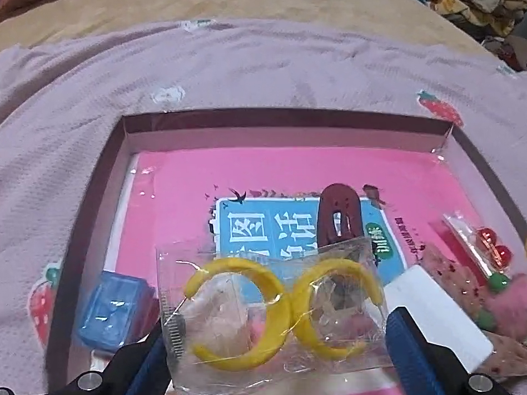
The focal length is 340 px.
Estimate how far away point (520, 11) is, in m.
1.165
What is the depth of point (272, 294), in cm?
12.2
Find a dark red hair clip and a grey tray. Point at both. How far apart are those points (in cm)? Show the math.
Dark red hair clip: at (340, 214), depth ≈ 24.2 cm
Grey tray: at (284, 123), depth ≈ 27.6 cm
Difference across the image ≈ 8.8 cm
Depth difference = 27.6 − 24.2 = 3.4 cm
Straight-line distance = √(difference across the image² + depth difference²) = √(8.8² + 3.4²) = 9.4 cm
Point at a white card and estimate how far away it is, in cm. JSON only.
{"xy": [446, 325], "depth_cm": 15.1}
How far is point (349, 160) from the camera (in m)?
0.286
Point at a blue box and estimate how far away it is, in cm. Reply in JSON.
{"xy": [115, 314], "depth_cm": 15.6}
